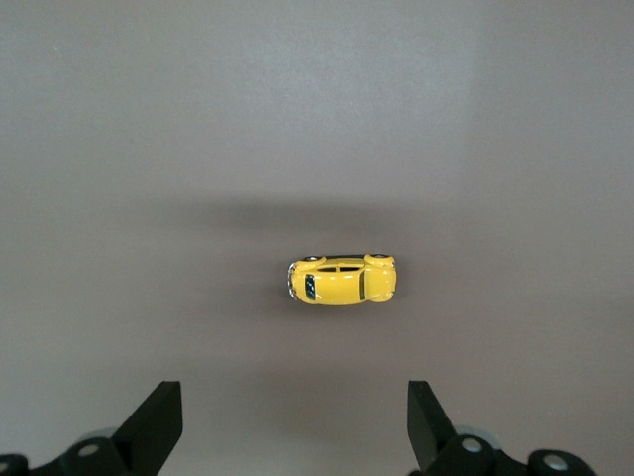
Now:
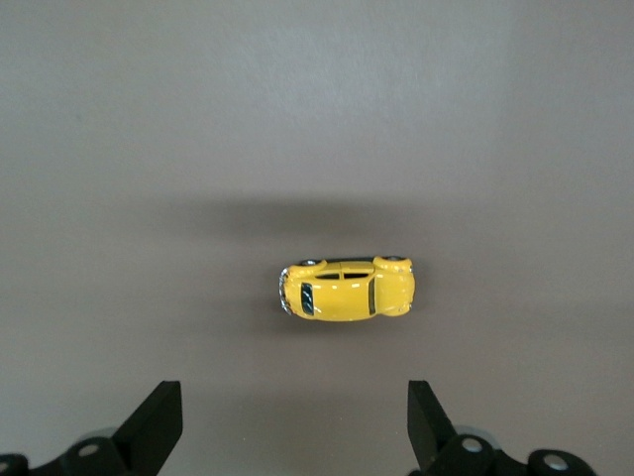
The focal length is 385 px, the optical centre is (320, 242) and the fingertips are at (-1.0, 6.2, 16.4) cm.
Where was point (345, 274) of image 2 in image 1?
[341, 268]
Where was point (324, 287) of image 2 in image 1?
[324, 277]
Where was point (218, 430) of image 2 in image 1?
[230, 399]
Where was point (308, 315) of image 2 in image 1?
[311, 300]
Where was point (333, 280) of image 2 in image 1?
[331, 272]
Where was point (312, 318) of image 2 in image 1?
[314, 303]
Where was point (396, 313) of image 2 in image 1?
[381, 300]
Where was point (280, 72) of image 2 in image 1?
[279, 84]
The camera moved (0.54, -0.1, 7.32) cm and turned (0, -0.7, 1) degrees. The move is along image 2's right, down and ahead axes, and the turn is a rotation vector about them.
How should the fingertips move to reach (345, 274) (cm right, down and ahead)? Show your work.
In image 1: (341, 268)
Lens distortion: small
With the camera's turn undone = (341, 268) rotated by (0, 0.7, -1) degrees = (346, 268)
Disparity in y = 268 - 274 = -6 px, too small to triangulate
Depth: about 30.2 cm
Right of the camera = (x - centre x) * depth / focal length = (345 - 320) * 30.2 / 385 = 2.0 cm
Down from the camera = (y - centre y) * depth / focal length = (274 - 242) * 30.2 / 385 = 2.5 cm
Offset = (right, down, depth) - fingertips = (2.0, 2.5, 30.2) - (-1.0, 6.2, 16.4) = (3.0, -3.7, 13.8) cm
Would closing now pinch that exact spot? no
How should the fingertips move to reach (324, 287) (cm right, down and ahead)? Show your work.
In image 1: (324, 277)
Lens distortion: small
With the camera's turn undone = (324, 277) rotated by (0, 0.7, -1) degrees = (329, 277)
Disparity in y = 277 - 287 = -10 px
Pixels from centre = 277 - 242 = 35 px
Depth = (focal length * move down - pixels from centre * move ahead) / disparity = (385 * (-0.1) - 35 * 7.32) / (-10) = (-38.5 - 256.2) / (-10) = -294.7 / (-10) = 29.5 cm
Right of the camera = (x - centre x) * depth / focal length = (324 - 320) * 29.5 / 385 = 0.3 cm
Down from the camera = (y - centre y) * depth / focal length = (287 - 242) * 29.5 / 385 = 3.4 cm
Offset = (right, down, depth) - fingertips = (0.3, 3.4, 29.5) - (-1.0, 6.2, 16.4) = (1.3, -2.8, 13.1) cm
Would closing now pinch that exact spot? no
